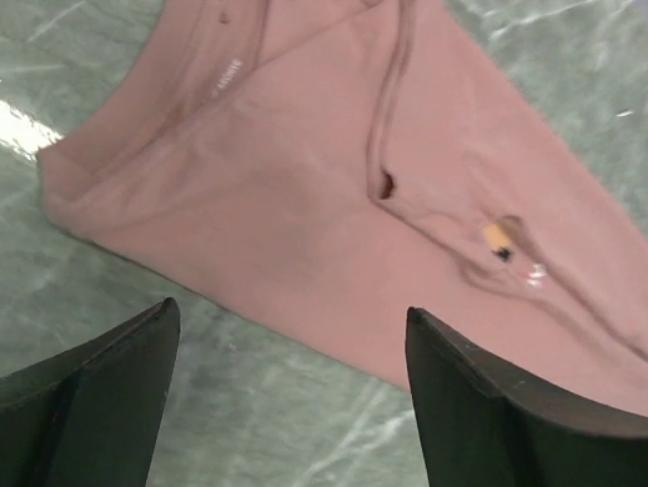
<question>Checking: how far is point <66, 91> from my camera right now?</question>
<answer>215 millimetres</answer>
<question>Checking: how far is point <564, 197> from my camera right now?</question>
<answer>421 millimetres</answer>
<question>Checking: how far is point <23, 462> from my camera right now?</question>
<answer>69 millimetres</answer>
<question>Checking: how far is point <446, 89> from my camera right now?</question>
<answer>327 millimetres</answer>
<question>Checking: how far is point <286, 126> from my camera right now?</question>
<answer>265 millimetres</answer>
